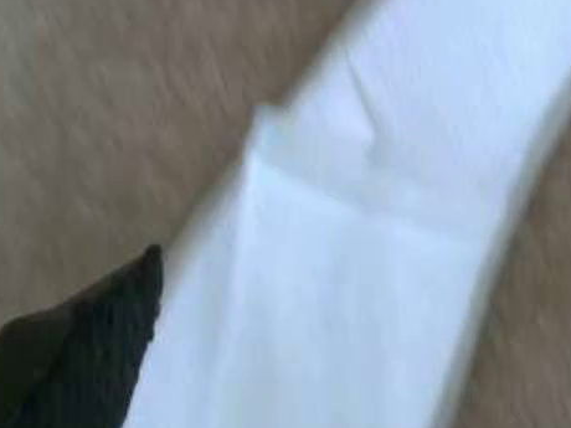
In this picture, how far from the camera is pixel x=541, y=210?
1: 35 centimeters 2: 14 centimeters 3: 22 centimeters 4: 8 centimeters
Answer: 3
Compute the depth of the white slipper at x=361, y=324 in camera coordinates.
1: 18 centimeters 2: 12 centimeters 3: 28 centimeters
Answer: 1
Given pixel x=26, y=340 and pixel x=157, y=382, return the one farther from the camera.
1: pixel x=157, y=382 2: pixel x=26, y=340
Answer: 1
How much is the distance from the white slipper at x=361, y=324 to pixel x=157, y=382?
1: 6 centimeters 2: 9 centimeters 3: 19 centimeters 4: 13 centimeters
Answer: 1
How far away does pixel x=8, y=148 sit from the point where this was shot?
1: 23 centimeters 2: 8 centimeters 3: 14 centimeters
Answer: 1
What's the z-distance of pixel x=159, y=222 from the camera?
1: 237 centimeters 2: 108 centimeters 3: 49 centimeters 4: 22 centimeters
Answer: 4
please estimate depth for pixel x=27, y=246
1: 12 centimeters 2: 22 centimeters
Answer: 2
